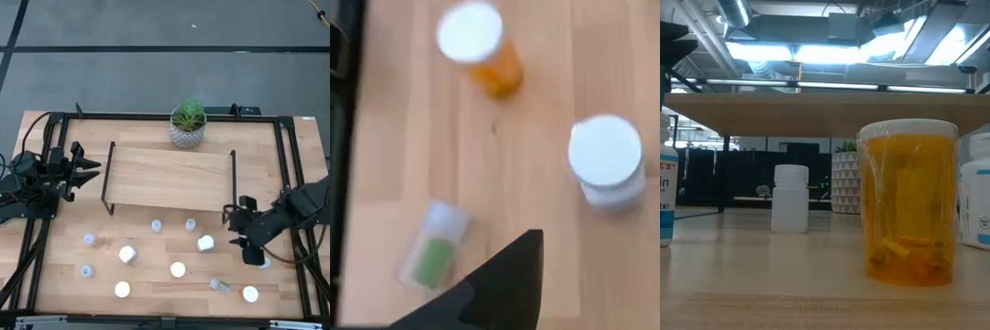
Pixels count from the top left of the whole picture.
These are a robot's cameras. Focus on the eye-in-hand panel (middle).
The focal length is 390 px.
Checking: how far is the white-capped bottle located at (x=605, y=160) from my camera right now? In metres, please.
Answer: 0.20 m
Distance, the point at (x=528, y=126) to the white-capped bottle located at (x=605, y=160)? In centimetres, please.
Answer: 12 cm
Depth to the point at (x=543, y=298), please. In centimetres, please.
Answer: 27 cm
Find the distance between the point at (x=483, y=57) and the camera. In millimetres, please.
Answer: 256 mm
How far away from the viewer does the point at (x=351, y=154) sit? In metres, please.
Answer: 0.36 m
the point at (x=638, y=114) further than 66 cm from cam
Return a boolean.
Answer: False
